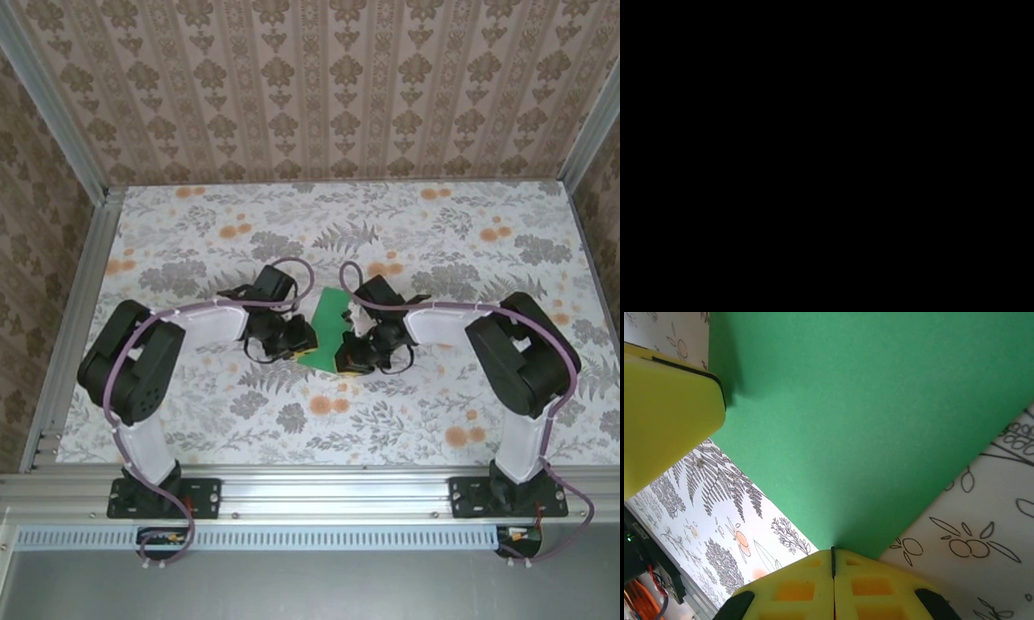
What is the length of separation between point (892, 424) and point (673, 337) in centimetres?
10.8

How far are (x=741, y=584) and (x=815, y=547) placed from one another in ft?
0.357

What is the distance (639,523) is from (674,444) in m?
0.379

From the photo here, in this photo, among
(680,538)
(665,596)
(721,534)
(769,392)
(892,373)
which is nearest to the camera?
(892,373)

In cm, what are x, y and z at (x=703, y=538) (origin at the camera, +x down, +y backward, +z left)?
(5.5, -18.9, 9.7)

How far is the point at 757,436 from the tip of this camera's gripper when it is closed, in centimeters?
5.5

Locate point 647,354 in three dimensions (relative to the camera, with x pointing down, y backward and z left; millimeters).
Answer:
(-38, -84, 63)

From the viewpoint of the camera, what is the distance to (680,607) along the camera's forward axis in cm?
37.7

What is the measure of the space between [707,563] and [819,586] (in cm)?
18.4

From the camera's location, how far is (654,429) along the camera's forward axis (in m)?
0.063

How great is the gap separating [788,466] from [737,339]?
0.046m

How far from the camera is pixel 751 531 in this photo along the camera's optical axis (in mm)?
132

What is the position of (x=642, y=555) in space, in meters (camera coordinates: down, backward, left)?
(0.122, -0.334, 0.255)

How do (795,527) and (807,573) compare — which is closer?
(807,573)

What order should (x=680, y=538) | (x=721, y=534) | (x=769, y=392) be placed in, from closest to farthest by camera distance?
1. (x=769, y=392)
2. (x=721, y=534)
3. (x=680, y=538)

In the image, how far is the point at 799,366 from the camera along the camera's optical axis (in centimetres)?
7.1

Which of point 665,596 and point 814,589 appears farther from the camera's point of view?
point 665,596

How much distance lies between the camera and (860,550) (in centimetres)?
8.4

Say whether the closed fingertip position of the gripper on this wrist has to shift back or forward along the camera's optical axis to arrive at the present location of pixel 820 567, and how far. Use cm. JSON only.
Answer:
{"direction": "back", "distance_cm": 1.8}

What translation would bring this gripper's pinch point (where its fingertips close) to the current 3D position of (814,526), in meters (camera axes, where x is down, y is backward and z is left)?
(-0.013, -0.001, 0.007)

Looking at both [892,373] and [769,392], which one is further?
[769,392]

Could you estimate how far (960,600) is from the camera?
6.7cm

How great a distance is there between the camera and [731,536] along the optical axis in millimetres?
152

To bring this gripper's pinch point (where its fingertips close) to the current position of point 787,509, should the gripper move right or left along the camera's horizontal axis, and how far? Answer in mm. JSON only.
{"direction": "left", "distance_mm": 19}

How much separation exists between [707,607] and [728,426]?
0.850 feet

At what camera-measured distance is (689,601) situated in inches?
12.82

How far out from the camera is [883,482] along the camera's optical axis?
0.068 metres
